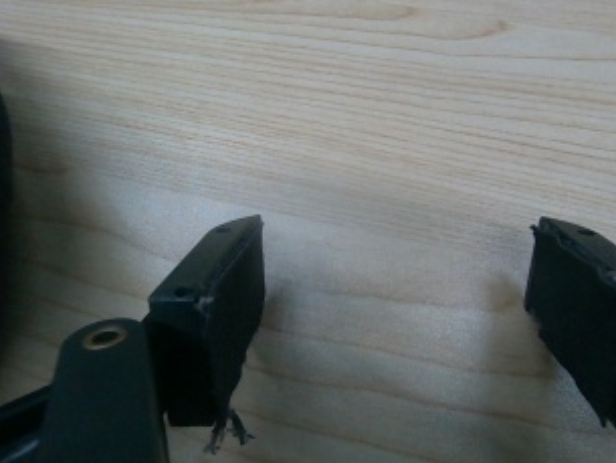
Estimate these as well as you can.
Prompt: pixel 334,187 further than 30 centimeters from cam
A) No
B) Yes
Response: A

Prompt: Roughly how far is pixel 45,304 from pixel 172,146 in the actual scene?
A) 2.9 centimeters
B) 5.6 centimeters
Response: B

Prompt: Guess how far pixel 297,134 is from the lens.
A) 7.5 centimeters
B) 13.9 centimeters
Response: B

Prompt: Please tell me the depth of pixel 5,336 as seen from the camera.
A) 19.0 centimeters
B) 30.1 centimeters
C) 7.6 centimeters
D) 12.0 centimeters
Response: D

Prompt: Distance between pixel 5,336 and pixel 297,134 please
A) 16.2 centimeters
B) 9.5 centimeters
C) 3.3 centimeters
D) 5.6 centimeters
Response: B

